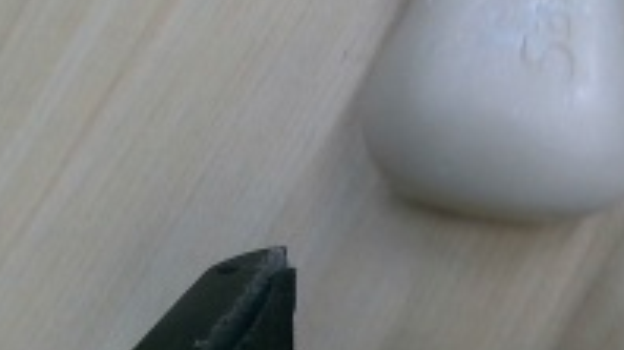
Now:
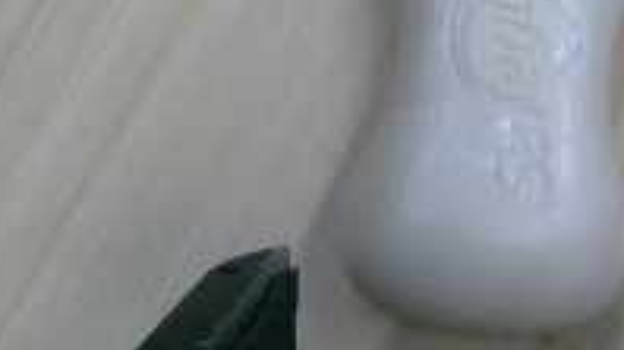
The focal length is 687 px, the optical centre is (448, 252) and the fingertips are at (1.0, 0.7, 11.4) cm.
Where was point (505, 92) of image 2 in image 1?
out of view
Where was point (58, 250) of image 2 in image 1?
[90, 141]
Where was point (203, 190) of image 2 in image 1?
[232, 89]
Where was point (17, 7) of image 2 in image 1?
out of view
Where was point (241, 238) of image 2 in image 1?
[268, 130]
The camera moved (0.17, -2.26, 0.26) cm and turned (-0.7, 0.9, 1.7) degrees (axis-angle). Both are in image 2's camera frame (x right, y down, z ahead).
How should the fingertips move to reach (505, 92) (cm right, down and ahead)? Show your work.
Same point in image 1: out of view, so can't triangulate
Estimated depth: about 11.5 cm
Right of the camera = (x - centre x) * depth / focal length = (505 - 448) * 11.5 / 687 = 1.0 cm
Down from the camera = (y - centre y) * depth / focal length = (92 - 252) * 11.5 / 687 = -2.7 cm
From the fingertips = (right, down, depth) - fingertips = (1.0, -2.7, 11.5) - (1.0, 0.7, 11.4) = (0.0, -3.4, 0.1) cm
Would the fingertips close on that exact spot? no
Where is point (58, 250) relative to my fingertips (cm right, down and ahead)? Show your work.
Same point in image 1: (90, 141)
Lens distortion: small
Without the rotation = (90, 141) rotated by (0.7, -0.9, -1.7) degrees = (72, 142)
Shift in y = 142 - 250 = -108 px
Pixels from centre = 142 - 252 = -110 px
Depth = (focal length * move down - pixels from centre * move ahead) / shift = (687 * (-2.26) - (-110) * 0.26) / (-108) = (-1552.62 - (-28.6)) / (-108) = -1524.02 / (-108) = 14.1 cm
Right of the camera = (x - centre x) * depth / focal length = (58 - 448) * 14.1 / 687 = -8.0 cm
Down from the camera = (y - centre y) * depth / focal length = (250 - 252) * 14.1 / 687 = 0.0 cm
From the fingertips = (right, down, depth) - fingertips = (-8.0, 0.0, 14.1) - (1.0, 0.7, 11.4) = (-9.0, -0.7, 2.7) cm
Would the fingertips close on that exact spot? no
